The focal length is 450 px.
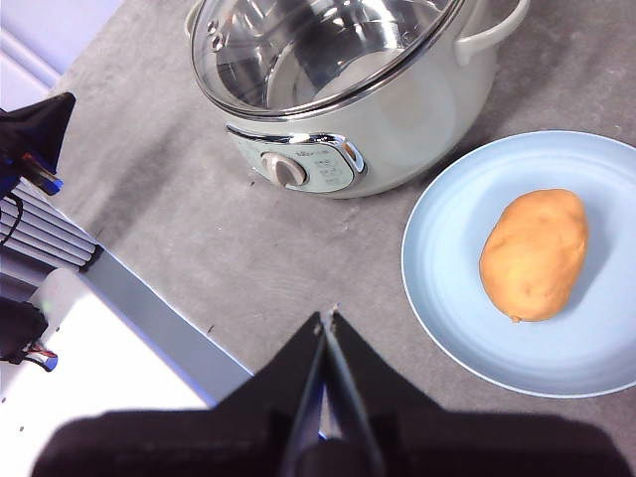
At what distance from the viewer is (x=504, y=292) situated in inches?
11.68

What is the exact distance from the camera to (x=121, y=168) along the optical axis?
585 mm

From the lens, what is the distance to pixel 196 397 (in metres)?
0.377

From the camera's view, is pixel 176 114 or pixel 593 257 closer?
pixel 593 257

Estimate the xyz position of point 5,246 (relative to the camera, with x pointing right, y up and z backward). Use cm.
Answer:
(-100.9, -3.1, -141.5)

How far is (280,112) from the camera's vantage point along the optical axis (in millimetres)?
320

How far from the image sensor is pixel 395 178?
37.4cm

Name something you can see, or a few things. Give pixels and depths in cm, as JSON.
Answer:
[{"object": "plate", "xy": [446, 279], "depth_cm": 35.8}, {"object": "potato", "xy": [534, 253], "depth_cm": 28.7}, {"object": "closed lid", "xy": [319, 49], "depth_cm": 46.1}, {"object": "steamer", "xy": [398, 109], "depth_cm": 31.6}]

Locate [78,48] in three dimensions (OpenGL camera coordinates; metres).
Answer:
(-0.745, 0.568, -1.352)

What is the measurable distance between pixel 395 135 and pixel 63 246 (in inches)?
61.13

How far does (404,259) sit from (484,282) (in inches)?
2.70

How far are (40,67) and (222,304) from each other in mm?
1269

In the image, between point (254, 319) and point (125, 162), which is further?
point (125, 162)

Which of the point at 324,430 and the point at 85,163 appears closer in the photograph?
the point at 324,430

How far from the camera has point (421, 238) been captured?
14.71 inches

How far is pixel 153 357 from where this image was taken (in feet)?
1.401

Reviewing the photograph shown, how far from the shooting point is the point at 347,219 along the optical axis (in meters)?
0.424

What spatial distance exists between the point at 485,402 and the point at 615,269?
13.1 centimetres
